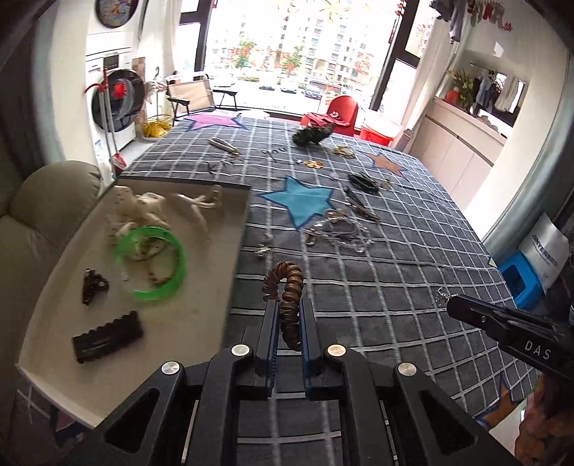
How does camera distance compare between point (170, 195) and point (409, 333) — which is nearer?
point (409, 333)

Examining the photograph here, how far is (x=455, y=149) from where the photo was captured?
4.620ft

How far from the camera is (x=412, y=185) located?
19.29 inches

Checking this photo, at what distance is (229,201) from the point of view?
284mm

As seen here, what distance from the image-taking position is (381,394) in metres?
0.058

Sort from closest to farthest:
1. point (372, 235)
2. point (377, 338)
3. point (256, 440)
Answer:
point (256, 440)
point (377, 338)
point (372, 235)

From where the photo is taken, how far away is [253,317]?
0.200 metres

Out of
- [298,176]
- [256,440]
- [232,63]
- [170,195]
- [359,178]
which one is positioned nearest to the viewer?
[256,440]

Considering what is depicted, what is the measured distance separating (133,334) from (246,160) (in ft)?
1.130

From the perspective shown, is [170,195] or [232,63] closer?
[170,195]

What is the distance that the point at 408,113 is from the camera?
181.1 centimetres

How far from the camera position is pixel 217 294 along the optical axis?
0.206 meters

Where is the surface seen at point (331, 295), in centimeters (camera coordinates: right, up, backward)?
(4.7, -6.6, -23.3)

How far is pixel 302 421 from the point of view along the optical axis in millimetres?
136

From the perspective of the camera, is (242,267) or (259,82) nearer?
(242,267)

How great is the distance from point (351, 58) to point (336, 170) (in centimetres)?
203.2

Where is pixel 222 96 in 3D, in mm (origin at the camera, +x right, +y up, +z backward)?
(-519, 1117, -1570)

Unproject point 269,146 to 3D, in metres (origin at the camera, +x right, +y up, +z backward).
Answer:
(-0.039, 0.189, -0.474)

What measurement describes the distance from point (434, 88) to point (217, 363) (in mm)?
2510

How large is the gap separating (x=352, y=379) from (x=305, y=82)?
7.719 feet

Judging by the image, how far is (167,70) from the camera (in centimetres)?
141.5

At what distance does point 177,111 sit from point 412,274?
1.675 meters

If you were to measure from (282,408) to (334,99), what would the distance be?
2117mm
